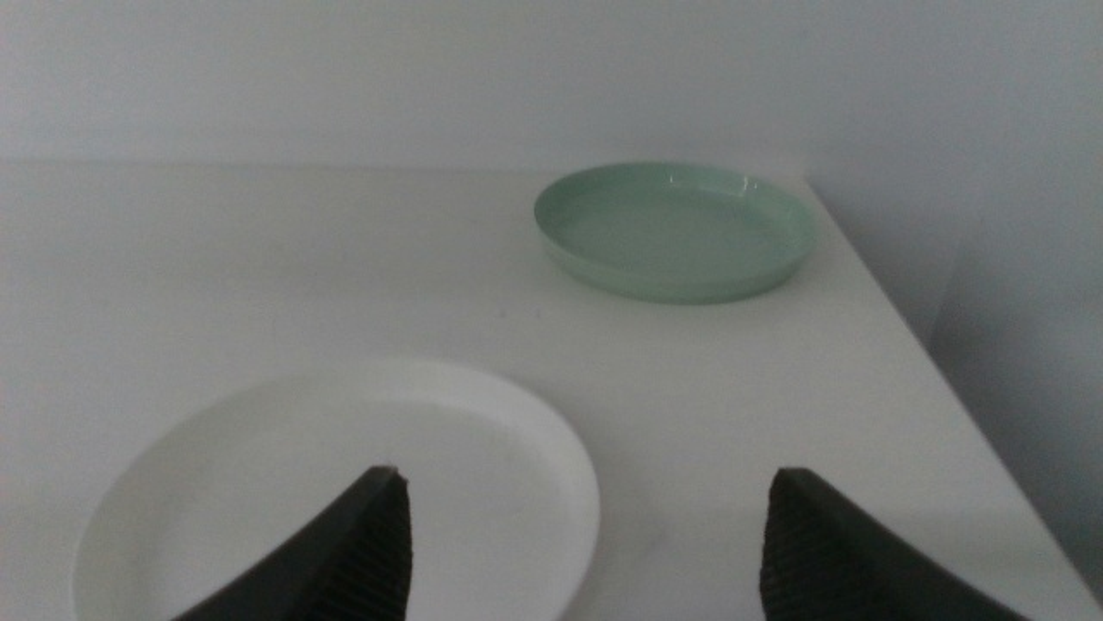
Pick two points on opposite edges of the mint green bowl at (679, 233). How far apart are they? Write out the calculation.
Real span ≈ 17.6 cm
Edge pixels: (542, 232), (814, 232)
Apparent span = 814 - 542 = 272 px
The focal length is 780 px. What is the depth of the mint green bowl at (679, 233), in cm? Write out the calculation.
Distance = focal length × real span / apparent span = 780 × 17.6 / 272 = 50.5 cm
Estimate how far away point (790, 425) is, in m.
0.364
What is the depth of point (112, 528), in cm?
29.3
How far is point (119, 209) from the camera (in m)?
0.561
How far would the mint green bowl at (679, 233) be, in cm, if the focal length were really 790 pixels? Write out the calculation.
Distance = focal length × real span / apparent span = 790 × 17.6 / 272 = 51.1 cm
